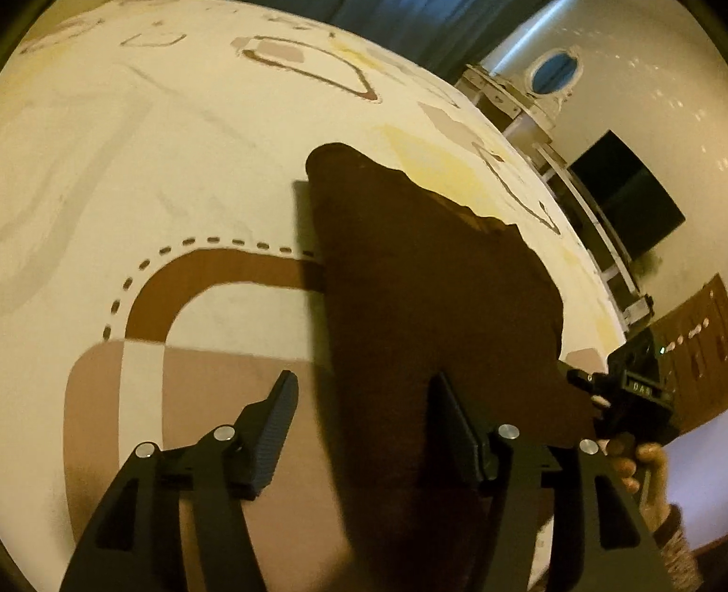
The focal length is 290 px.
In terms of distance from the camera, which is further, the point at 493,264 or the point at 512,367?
the point at 493,264

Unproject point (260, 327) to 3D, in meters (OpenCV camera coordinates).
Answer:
(-0.044, 0.014, 0.118)

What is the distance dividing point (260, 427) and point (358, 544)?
6.9cm

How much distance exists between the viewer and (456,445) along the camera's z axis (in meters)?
0.082

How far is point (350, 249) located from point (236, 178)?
90mm

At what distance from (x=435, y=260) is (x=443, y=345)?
0.052 metres

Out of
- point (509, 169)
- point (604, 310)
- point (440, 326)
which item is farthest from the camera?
point (509, 169)

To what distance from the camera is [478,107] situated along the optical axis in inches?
79.91

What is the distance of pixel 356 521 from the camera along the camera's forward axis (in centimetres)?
9.0

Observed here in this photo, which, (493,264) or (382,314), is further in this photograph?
(493,264)

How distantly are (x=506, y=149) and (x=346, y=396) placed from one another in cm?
96.7

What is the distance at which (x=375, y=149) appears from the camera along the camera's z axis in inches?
10.52

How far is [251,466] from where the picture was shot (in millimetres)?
62

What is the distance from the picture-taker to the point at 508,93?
173.1cm

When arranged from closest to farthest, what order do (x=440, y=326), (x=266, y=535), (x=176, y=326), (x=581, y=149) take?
(x=266, y=535) → (x=176, y=326) → (x=440, y=326) → (x=581, y=149)

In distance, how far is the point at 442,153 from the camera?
373 millimetres

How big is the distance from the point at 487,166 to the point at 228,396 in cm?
55.9

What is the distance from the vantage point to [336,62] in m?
0.429

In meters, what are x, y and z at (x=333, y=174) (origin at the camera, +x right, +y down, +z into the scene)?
(-0.018, -0.071, 0.156)

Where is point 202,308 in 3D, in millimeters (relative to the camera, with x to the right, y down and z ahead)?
(-68, 5, 108)

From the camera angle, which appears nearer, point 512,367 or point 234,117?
point 512,367

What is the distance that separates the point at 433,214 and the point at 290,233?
0.096 metres

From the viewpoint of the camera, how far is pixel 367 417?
100 millimetres
